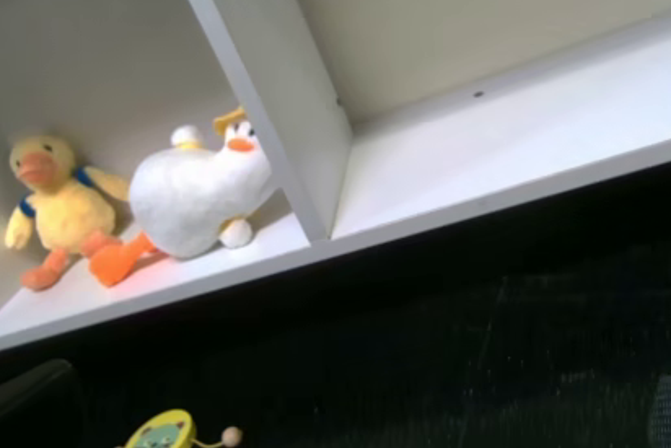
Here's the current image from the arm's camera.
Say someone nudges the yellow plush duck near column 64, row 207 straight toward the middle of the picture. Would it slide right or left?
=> right
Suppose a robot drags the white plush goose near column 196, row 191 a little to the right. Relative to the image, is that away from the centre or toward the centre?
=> toward the centre
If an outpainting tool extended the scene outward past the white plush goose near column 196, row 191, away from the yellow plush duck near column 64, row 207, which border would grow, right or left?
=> right
